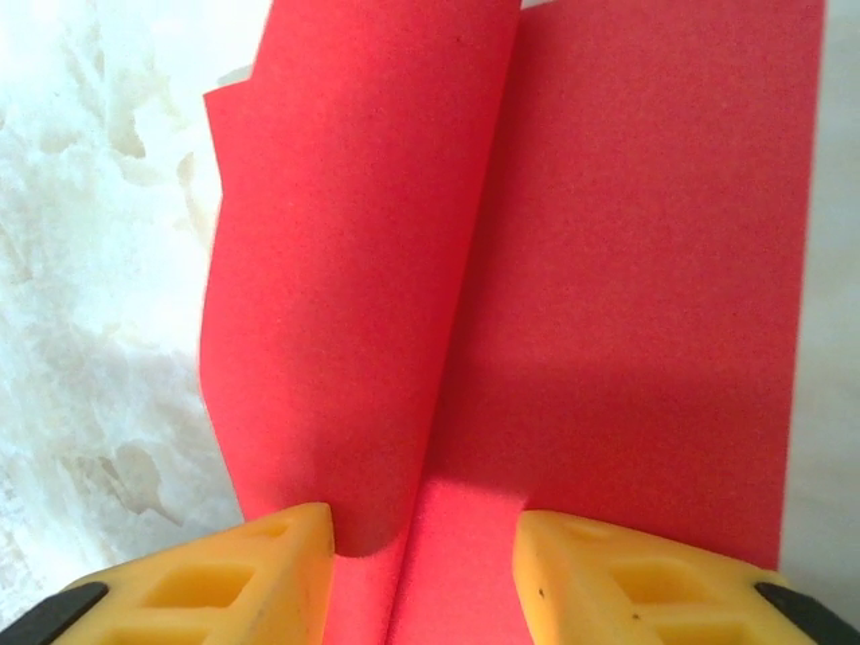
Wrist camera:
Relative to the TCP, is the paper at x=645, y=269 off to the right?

Yes.

